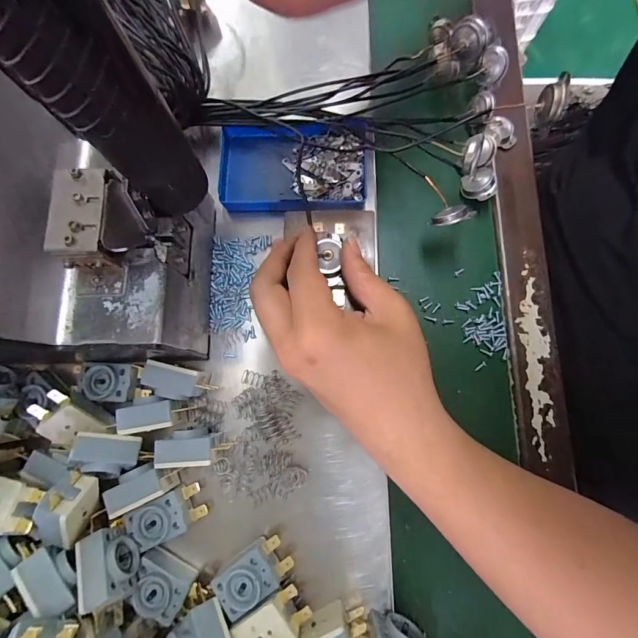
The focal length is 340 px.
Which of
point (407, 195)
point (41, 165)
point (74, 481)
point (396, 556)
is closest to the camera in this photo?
point (41, 165)

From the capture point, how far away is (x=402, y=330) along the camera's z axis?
0.633 ft

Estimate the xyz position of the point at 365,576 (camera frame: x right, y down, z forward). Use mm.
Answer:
(31, 169, 225)

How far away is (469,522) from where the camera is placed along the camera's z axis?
18.7 centimetres

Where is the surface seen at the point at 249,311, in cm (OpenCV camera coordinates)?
(-5.2, -0.5, 25.9)

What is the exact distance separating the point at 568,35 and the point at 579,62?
0.478 feet

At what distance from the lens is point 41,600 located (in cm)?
18.3

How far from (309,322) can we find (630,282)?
23.5cm

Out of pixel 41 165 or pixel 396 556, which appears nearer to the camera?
pixel 41 165

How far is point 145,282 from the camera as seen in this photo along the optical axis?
0.18 meters

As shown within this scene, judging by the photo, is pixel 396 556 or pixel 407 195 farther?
pixel 407 195

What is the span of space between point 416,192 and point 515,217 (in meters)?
0.08

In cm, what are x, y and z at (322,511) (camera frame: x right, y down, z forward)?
(0.3, 12.9, 23.0)

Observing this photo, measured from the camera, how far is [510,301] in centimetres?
27.6

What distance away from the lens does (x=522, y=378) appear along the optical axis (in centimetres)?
26.3

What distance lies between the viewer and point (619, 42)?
135.9 cm

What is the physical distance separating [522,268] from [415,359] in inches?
6.38

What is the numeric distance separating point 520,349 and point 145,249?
0.892ft

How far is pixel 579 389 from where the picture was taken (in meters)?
0.28

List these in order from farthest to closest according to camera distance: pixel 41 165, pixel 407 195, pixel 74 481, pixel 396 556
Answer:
pixel 407 195 > pixel 396 556 > pixel 74 481 > pixel 41 165

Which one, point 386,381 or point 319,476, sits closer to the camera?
point 386,381

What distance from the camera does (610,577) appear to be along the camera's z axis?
0.18 m

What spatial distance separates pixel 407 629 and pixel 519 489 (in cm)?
10.9
